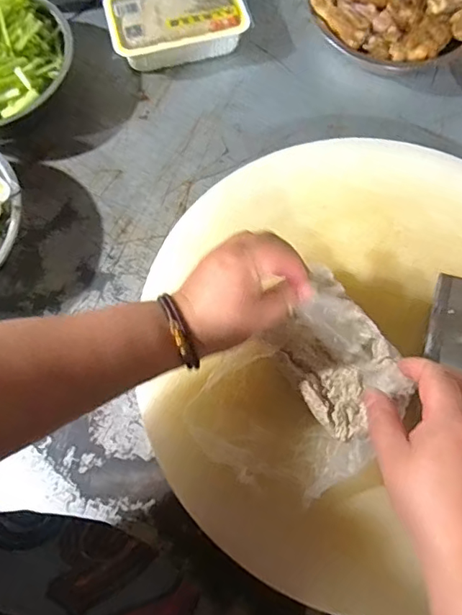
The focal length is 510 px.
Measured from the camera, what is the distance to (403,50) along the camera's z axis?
21.54 inches

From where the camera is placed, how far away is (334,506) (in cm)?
40.4

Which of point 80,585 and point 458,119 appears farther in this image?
point 458,119

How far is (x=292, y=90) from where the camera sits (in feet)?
1.936

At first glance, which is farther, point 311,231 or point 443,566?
point 311,231

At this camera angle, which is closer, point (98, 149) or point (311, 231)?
point (311, 231)

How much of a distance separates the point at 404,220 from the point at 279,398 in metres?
0.208

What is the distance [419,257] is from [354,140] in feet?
0.443

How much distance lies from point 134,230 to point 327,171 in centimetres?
21.0

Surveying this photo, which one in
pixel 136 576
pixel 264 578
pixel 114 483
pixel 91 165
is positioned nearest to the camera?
pixel 136 576

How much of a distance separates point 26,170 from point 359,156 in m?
0.361

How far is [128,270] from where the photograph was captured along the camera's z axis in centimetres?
52.3

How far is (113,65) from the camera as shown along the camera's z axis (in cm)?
60.0

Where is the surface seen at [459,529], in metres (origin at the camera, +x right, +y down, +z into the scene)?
(0.130, 0.126, 0.300)

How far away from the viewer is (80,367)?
1.008 feet

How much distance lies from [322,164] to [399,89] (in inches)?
7.52

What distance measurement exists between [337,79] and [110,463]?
495mm

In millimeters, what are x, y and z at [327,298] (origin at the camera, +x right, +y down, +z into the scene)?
(78, -8, 415)

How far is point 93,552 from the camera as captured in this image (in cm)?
29.4

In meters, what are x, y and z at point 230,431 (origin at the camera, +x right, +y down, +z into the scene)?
(-0.001, 0.099, 0.414)

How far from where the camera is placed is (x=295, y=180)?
1.598ft

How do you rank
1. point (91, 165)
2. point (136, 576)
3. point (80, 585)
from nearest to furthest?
point (80, 585) < point (136, 576) < point (91, 165)

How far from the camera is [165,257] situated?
1.564ft
